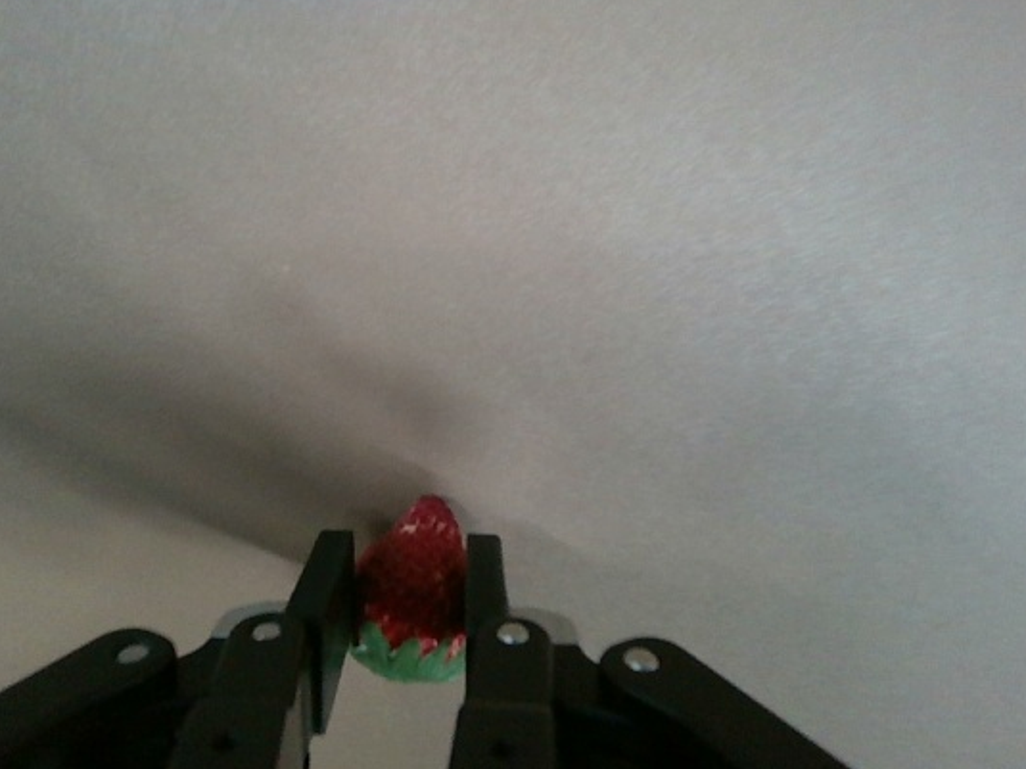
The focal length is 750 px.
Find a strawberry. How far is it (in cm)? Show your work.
Position in the image: (413, 574)
Edges: (409, 511), (409, 679)
Apparent size = 679 - 511 = 168 px
True size ≈ 3.2 cm
Distance = focal length · true size / apparent size = 750 · 3.2 / 168 = 14.3 cm
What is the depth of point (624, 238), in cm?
15.0
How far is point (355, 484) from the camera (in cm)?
16.2
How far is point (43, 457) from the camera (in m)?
0.16
